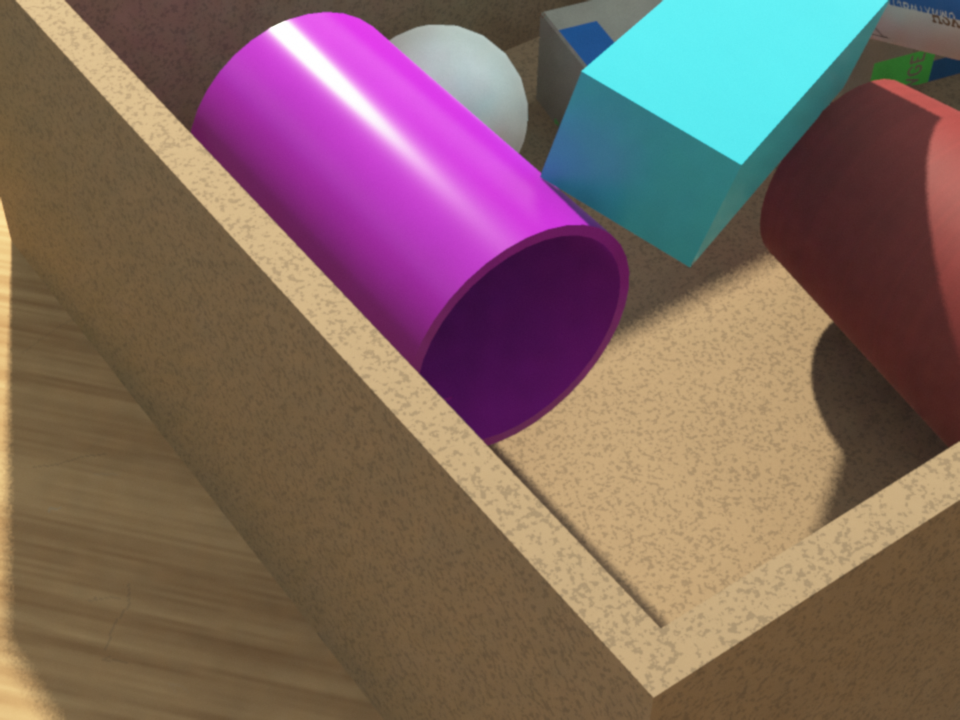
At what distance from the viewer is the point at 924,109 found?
0.452 m

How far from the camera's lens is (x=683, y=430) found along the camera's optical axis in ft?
1.546

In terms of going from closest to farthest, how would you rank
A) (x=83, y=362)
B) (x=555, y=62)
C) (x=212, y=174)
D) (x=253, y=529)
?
(x=212, y=174) < (x=253, y=529) < (x=83, y=362) < (x=555, y=62)

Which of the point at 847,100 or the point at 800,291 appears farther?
the point at 800,291

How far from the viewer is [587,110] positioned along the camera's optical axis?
1.270 feet

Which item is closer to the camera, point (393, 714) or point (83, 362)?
point (393, 714)

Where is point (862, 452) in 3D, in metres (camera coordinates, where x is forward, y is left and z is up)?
(0.467, -0.108, -0.026)

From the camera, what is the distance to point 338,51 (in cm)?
42.7

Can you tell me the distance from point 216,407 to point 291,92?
8.2 cm

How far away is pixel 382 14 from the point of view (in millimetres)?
550

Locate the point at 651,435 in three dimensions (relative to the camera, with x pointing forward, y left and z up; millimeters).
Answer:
(470, -49, -21)

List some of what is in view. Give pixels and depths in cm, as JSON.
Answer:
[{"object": "mug", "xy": [419, 217], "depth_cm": 38.7}]

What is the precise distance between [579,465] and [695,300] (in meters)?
0.077

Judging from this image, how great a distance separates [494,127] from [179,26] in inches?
3.95

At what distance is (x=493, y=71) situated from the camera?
50.6cm

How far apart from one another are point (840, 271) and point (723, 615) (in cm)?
18.4

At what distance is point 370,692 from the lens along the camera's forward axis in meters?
0.407

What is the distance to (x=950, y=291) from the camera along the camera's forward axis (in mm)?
417
